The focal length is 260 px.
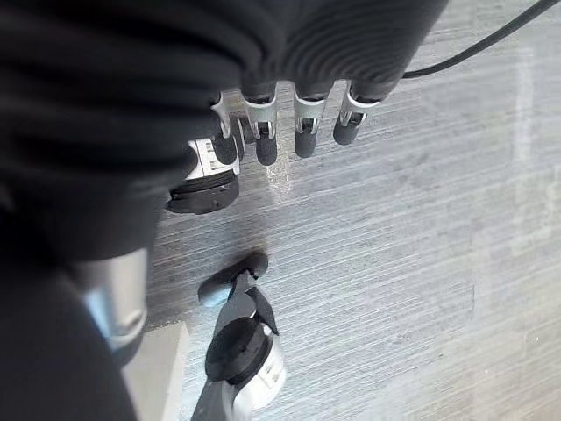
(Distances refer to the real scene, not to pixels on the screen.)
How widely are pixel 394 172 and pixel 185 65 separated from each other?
712 millimetres

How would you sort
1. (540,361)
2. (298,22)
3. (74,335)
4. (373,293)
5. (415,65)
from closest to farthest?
(298,22) → (74,335) → (415,65) → (373,293) → (540,361)

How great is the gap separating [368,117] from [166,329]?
0.69m

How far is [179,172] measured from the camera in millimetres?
82

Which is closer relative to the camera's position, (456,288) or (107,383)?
(107,383)

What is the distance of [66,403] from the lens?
2.94 inches

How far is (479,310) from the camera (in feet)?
2.87

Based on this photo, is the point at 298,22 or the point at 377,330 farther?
the point at 377,330

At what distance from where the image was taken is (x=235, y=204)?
2.009 ft

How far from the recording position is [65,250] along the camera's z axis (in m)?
0.09

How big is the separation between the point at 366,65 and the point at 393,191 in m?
0.67

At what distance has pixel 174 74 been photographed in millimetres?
55

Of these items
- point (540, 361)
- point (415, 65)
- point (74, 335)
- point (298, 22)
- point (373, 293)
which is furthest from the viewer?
point (540, 361)

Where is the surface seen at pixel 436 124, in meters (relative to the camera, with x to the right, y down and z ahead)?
(0.411, -0.242, 0.667)

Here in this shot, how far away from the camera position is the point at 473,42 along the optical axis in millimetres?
621

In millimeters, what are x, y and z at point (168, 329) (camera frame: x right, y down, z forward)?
(-249, 258, 636)

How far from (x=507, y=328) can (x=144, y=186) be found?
1272 mm

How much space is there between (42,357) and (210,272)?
580 millimetres

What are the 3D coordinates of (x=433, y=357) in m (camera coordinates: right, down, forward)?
(0.533, 0.452, 0.882)

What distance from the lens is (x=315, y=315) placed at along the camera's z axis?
73.9 cm

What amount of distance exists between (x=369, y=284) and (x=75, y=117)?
30.96 inches

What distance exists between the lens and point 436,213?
0.74 meters

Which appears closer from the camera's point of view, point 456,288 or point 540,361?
point 456,288
